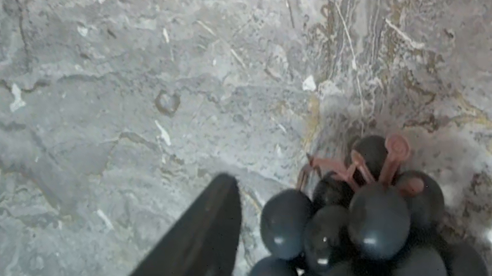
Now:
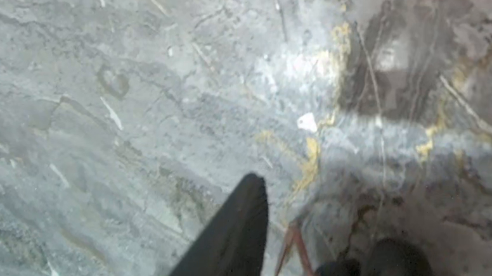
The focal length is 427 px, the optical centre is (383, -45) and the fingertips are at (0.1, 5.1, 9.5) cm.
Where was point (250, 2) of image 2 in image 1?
[270, 7]
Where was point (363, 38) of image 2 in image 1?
[339, 9]
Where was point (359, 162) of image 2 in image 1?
[345, 102]
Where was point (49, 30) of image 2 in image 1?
[120, 76]
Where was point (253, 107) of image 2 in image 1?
[272, 85]
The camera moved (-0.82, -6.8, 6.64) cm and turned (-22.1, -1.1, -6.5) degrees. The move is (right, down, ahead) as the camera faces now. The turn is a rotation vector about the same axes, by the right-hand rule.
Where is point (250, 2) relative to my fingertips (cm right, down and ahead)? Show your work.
In image 1: (270, 7)
Lens distortion: small
With the camera's turn undone = (270, 7) rotated by (22.1, 1.1, 6.5) degrees = (279, -174)
Disparity in y = -174 - 2 = -176 px
Pixels from centre = -174 - (-45) = -129 px
Depth = (focal length * move down - pixels from centre * move ahead) / disparity = (427 * (-6.8) - (-129) * 6.64) / (-176) = (-2903.6 - (-856.56)) / (-176) = -2047.04 / (-176) = 11.6 cm
Right of the camera = (x - centre x) * depth / focal length = (250 - 383) * 11.6 / 427 = -3.6 cm
Down from the camera = (y - centre y) * depth / focal length = (2 - (-45)) * 11.6 / 427 = 1.3 cm
Offset = (right, down, depth) - fingertips = (-3.6, 1.3, 11.6) - (0.1, 5.1, 9.5) = (-3.7, -3.8, 2.1) cm
If I closed now, would that point be between the fingertips? no
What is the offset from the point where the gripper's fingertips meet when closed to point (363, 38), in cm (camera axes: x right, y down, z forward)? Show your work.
In image 1: (339, 9)
Lens distortion: small
With the camera's turn undone = (339, 9) rotated by (22.1, 1.1, 6.5) degrees = (350, -163)
Disparity in y = -163 - 38 = -201 px
Pixels from centre = -163 - (-45) = -118 px
Depth = (focal length * move down - pixels from centre * move ahead) / disparity = (427 * (-6.8) - (-118) * 6.64) / (-201) = (-2903.6 - (-783.52)) / (-201) = -2120.08 / (-201) = 10.5 cm
Right of the camera = (x - centre x) * depth / focal length = (363 - 383) * 10.5 / 427 = -0.5 cm
Down from the camera = (y - centre y) * depth / focal length = (38 - (-45)) * 10.5 / 427 = 2.0 cm
Offset = (right, down, depth) - fingertips = (-0.5, 2.0, 10.5) - (0.1, 5.1, 9.5) = (-0.6, -3.1, 1.0) cm
If I closed now, would that point be between the fingertips? no
